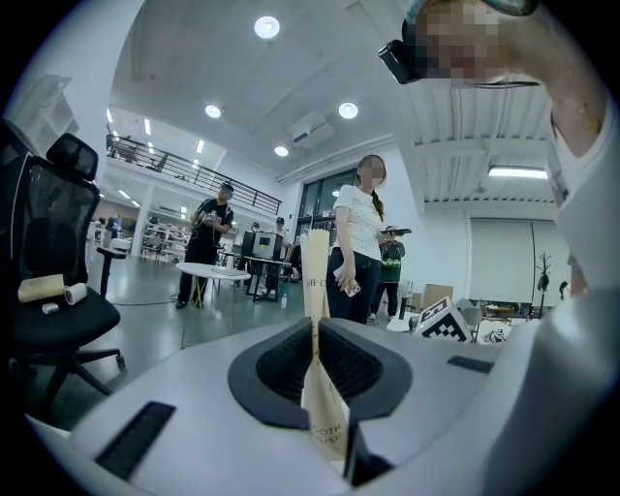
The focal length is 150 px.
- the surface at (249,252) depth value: 2.55m
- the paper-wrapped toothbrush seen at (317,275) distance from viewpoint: 0.11m
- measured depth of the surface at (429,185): 2.29m
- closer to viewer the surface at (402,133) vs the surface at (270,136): the surface at (402,133)
